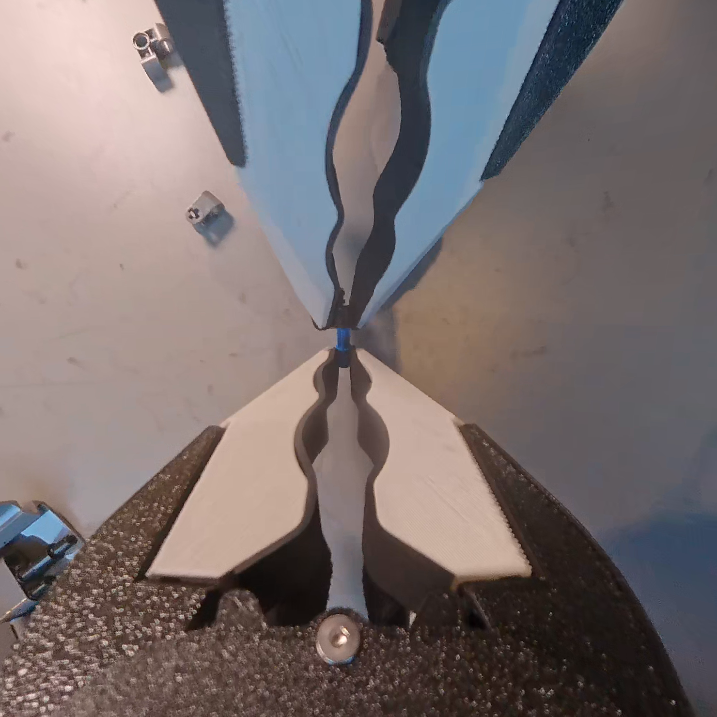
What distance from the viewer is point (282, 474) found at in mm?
80

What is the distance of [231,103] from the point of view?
0.084 metres

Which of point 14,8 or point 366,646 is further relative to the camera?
point 14,8

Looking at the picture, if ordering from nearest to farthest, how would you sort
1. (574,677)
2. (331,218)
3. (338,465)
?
(574,677)
(331,218)
(338,465)

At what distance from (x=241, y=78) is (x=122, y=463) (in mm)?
149

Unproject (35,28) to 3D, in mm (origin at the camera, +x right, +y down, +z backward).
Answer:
(-138, -139, -177)

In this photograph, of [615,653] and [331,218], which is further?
[331,218]

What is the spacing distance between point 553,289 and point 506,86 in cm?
9.7

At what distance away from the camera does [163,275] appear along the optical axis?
0.168 m

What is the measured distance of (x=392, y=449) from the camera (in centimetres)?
8.8

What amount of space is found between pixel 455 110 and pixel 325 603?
0.175m

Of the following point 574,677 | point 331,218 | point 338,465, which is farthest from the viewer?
point 338,465

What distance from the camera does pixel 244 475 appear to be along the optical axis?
0.080 m

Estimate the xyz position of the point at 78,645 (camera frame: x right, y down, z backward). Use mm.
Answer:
(-39, 40, -50)

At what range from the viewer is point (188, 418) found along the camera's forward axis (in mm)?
163

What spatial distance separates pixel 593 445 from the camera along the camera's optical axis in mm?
164

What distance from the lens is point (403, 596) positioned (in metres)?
0.071

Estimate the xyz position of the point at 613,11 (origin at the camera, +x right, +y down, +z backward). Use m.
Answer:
(0.052, -0.069, -0.087)

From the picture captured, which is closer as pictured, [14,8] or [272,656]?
[272,656]

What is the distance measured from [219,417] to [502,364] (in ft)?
0.401

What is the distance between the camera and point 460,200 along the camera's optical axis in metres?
0.112

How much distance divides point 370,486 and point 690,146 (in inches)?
8.01

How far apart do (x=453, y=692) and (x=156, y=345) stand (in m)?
0.162
